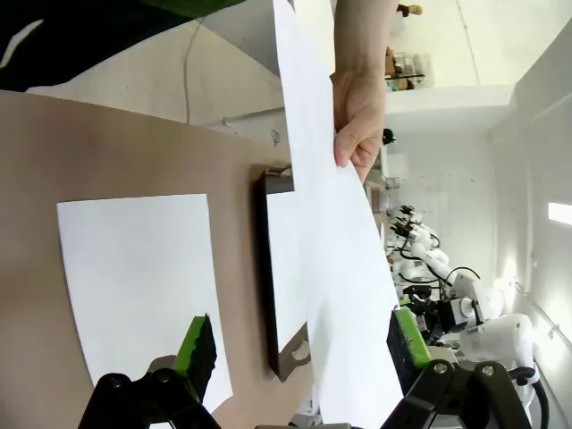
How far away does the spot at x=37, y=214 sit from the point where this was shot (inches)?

Somewhere near 7.7 in.

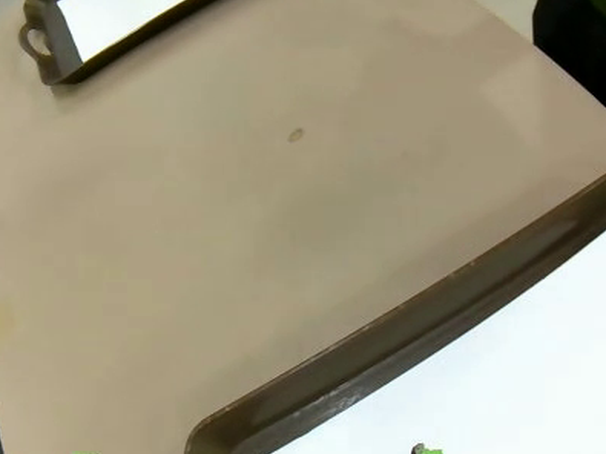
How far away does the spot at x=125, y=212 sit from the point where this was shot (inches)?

Somewhere near 19.2 in.

